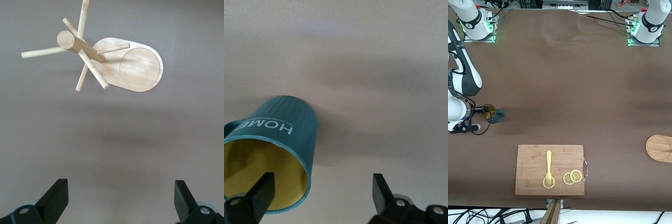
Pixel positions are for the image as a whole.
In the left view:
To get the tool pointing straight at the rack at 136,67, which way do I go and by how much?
0.8 inches to the right, 6.4 inches up
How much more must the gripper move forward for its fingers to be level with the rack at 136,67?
about 14.6 inches
